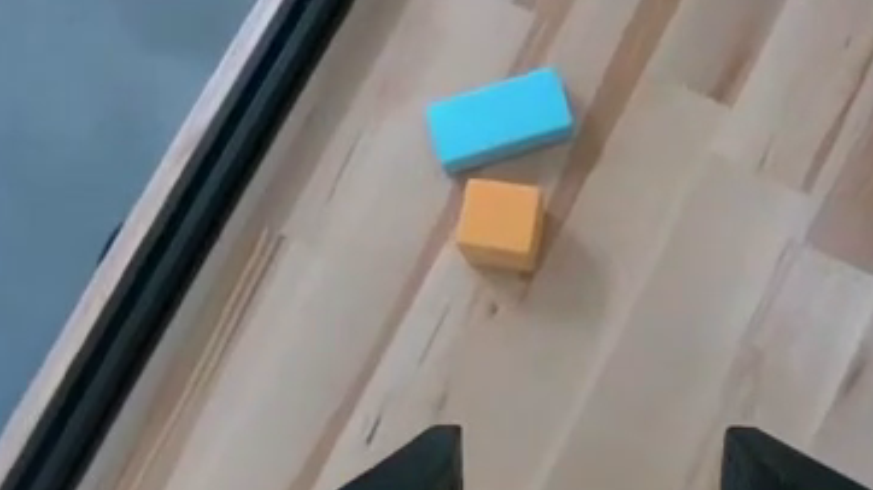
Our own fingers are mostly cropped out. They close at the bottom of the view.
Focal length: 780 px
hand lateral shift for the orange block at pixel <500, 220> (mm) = left by 24
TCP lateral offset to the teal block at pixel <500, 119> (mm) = left by 26
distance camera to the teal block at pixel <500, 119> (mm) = 343
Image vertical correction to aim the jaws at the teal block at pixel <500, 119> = up
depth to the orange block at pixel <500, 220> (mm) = 319
